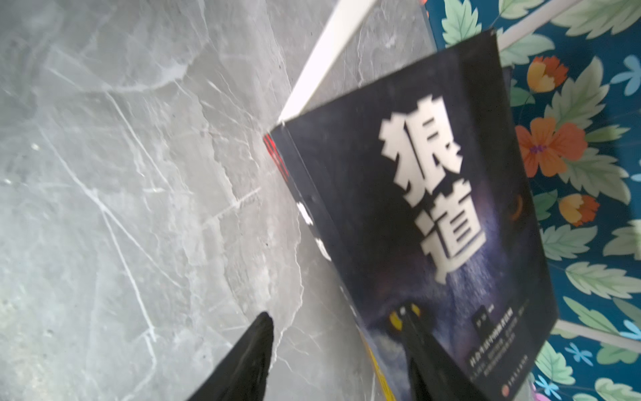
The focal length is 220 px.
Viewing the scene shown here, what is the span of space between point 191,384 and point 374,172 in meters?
0.187

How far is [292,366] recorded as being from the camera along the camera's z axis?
19.2cm

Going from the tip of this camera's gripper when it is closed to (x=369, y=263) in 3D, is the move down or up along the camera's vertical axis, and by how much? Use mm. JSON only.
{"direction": "up", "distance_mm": 18}

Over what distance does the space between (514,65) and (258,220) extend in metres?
0.347

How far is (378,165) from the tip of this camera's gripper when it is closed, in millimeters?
70

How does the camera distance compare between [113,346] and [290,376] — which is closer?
[113,346]

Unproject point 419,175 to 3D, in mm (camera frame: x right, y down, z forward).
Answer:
(46, -9, 122)

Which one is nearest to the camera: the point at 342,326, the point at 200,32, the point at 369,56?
the point at 200,32

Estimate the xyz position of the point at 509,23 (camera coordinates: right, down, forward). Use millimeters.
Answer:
(212, -194, 273)

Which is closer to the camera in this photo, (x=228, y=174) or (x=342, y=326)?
(x=228, y=174)

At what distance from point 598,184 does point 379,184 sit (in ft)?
1.032

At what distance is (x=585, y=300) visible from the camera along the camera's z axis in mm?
302

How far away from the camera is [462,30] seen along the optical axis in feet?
1.029

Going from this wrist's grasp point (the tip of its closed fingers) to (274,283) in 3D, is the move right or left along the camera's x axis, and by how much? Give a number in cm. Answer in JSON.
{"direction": "left", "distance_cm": 5.0}

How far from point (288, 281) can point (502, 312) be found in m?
0.158

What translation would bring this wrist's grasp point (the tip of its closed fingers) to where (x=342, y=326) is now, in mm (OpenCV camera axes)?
(9, 69, 122)

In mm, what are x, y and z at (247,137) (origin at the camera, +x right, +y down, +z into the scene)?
(-73, -44, 189)

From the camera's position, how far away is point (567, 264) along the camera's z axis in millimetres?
305

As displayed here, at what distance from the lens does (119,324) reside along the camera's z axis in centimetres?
14.3

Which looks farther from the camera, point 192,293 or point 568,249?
point 568,249

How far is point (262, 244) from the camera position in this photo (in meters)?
0.187

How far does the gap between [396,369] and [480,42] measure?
0.584 feet

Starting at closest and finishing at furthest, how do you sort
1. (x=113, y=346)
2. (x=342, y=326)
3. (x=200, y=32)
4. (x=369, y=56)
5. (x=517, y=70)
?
(x=113, y=346)
(x=200, y=32)
(x=342, y=326)
(x=369, y=56)
(x=517, y=70)

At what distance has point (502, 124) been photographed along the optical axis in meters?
0.148

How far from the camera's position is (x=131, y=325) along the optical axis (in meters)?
0.145

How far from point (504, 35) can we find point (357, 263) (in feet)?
1.120

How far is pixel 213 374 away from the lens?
6.2 cm
